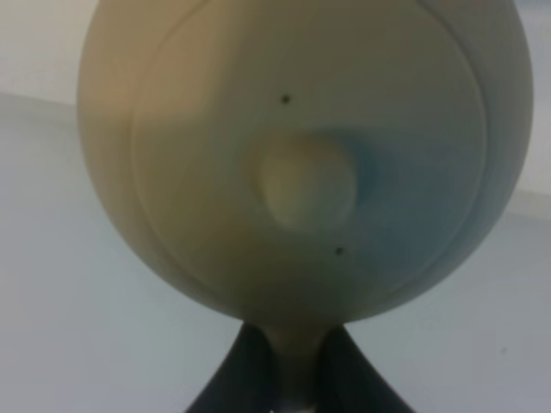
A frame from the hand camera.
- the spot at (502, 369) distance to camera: 0.327 metres
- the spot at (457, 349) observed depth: 0.337 metres
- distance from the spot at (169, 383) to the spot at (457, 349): 0.184 metres
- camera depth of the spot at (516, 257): 0.359 metres
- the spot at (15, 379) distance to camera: 0.341 metres
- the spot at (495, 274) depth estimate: 0.356 metres
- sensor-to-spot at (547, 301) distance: 0.345 metres
